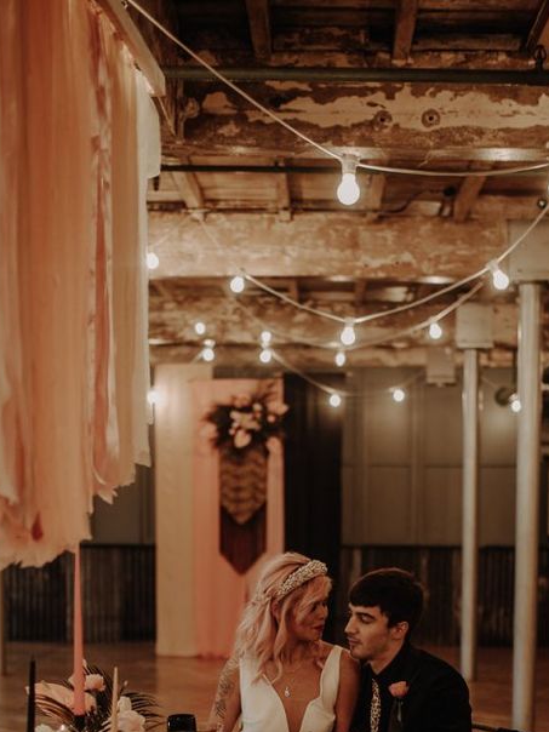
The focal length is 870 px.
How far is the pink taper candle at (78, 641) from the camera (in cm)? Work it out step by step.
Edge pixels: (79, 546), (78, 716)
Real size ≈ 34.4 cm
Size in pixels = sqrt((79 - 78)^2 + (716 - 546)^2) = 170 px
Depth = focal length * real size / size in pixels = 870 * 34.4 / 170 = 176.0 cm
